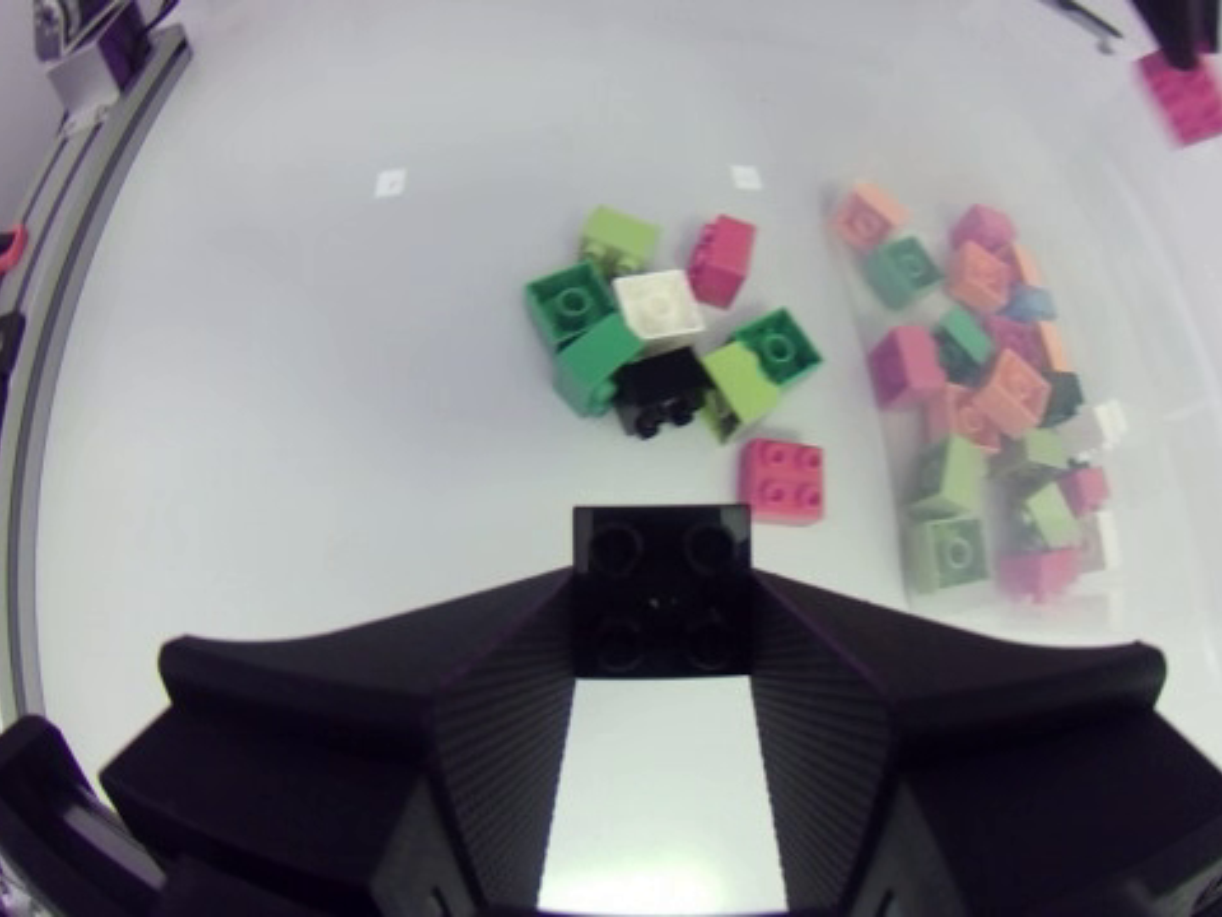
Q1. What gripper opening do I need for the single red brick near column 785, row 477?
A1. ~36 millimeters

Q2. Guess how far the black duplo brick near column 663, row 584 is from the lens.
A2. ~96 millimeters

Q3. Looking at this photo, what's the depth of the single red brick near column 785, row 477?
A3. ~231 millimeters

